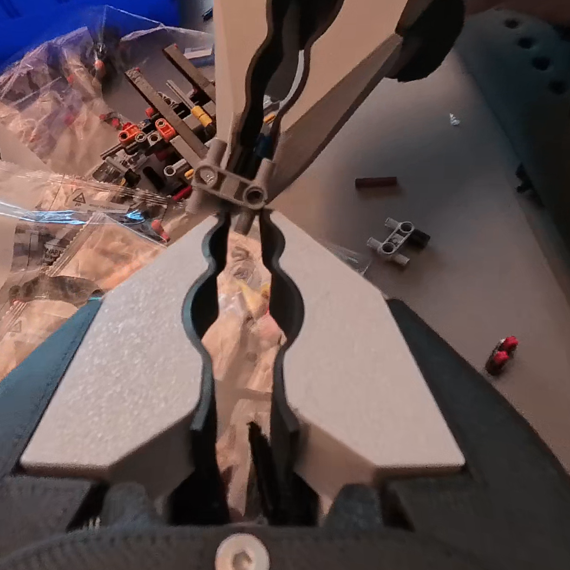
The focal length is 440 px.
Which is the more distant of the point at column 386, row 138 and the point at column 456, row 10?
A. the point at column 456, row 10 B. the point at column 386, row 138
-> B
Which is the more distant of the point at column 24, row 170 and the point at column 72, row 490?
A. the point at column 72, row 490 B. the point at column 24, row 170
-> B
Which is the more distant of the point at column 514, row 318 and the point at column 362, row 404?
A. the point at column 362, row 404 B. the point at column 514, row 318
-> B
The point at column 257, row 381 to the point at column 456, row 10, how far?
A. 0.258 meters B. 0.167 meters C. 0.617 meters D. 0.399 meters
-> B
